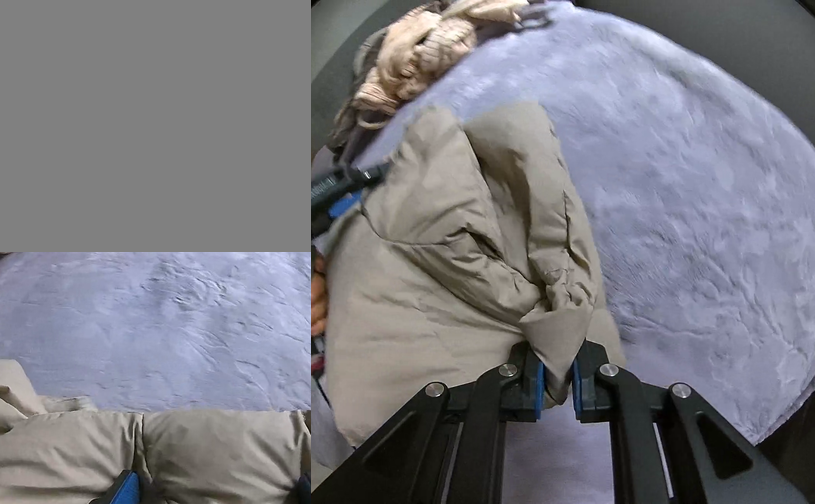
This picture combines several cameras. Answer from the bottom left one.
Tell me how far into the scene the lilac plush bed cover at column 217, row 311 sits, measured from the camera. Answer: 28.2 cm, roughly.
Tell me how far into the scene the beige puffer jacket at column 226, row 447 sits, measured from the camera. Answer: 11.5 cm, roughly.
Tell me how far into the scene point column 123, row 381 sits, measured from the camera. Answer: 22.4 cm, roughly.
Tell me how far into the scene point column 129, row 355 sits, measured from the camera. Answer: 23.7 cm, roughly.
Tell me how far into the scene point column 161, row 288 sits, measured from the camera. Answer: 30.4 cm, roughly.
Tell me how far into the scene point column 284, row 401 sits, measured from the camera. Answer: 22.2 cm, roughly.
